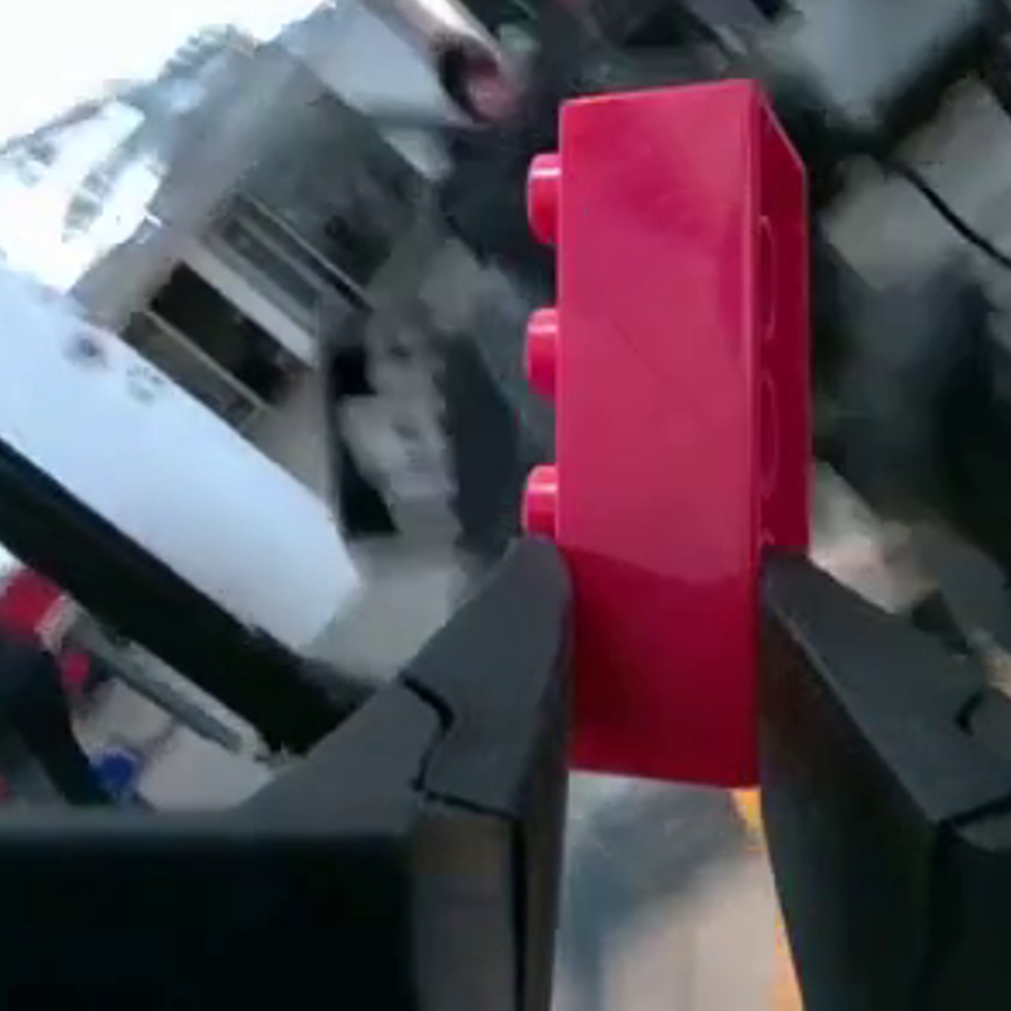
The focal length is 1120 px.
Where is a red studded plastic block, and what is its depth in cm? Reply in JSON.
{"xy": [666, 347], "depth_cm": 10.8}
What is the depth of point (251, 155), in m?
4.43
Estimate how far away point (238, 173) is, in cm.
443.1
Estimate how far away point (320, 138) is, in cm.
449.7
